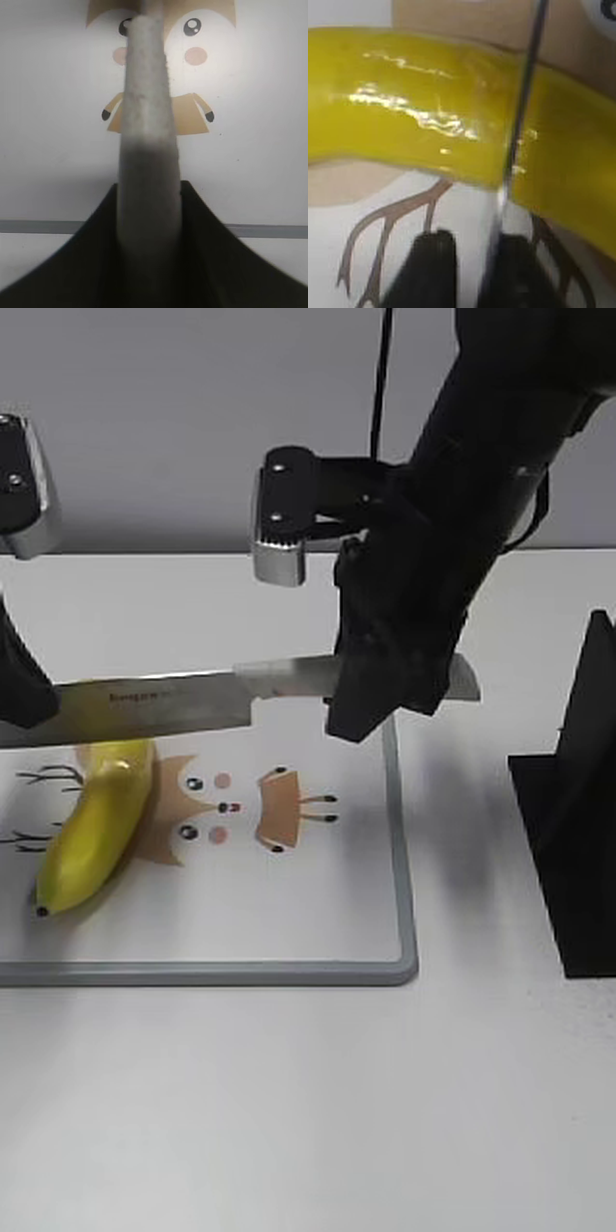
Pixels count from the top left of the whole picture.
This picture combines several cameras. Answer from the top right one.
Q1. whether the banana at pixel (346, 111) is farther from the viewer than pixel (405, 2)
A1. no

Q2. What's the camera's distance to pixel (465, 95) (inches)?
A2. 7.0 inches

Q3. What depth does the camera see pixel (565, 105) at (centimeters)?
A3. 17.5 centimeters

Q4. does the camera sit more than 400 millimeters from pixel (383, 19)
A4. no

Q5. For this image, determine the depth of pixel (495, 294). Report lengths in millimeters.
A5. 101 millimeters

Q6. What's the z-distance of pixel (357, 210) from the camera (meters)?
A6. 0.214 meters

